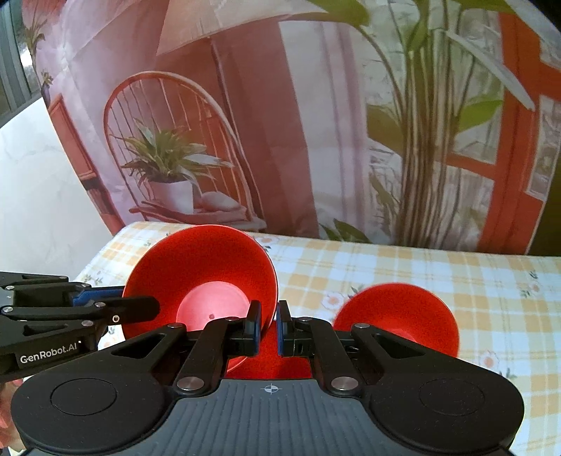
**From the camera, how far is the spot at pixel (x=427, y=89)? Reply in plain English.**
The spot at pixel (x=427, y=89) appears at a camera distance of 23.5 centimetres.

**What's the camera depth reading for the spot at pixel (x=334, y=132)? Reply in plain English.**
In camera coordinates, the spot at pixel (x=334, y=132) has a depth of 34.3 centimetres.

**What distance is the spot at pixel (x=179, y=156) from the camera at? Reply in plain English.**
The camera is separated from the spot at pixel (x=179, y=156) by 49.4 centimetres.

**Which is nearer in depth, the spot at pixel (x=121, y=255) or the spot at pixel (x=374, y=180)? Reply in plain English.**
Of the spot at pixel (x=121, y=255) and the spot at pixel (x=374, y=180), nearest the camera position is the spot at pixel (x=374, y=180).

**If you stretched a string from the spot at pixel (x=163, y=103) straight to the spot at pixel (x=339, y=231), how long would it be? Reply in plain English.**
Measured point to point, the spot at pixel (x=163, y=103) and the spot at pixel (x=339, y=231) are 41.2 centimetres apart.

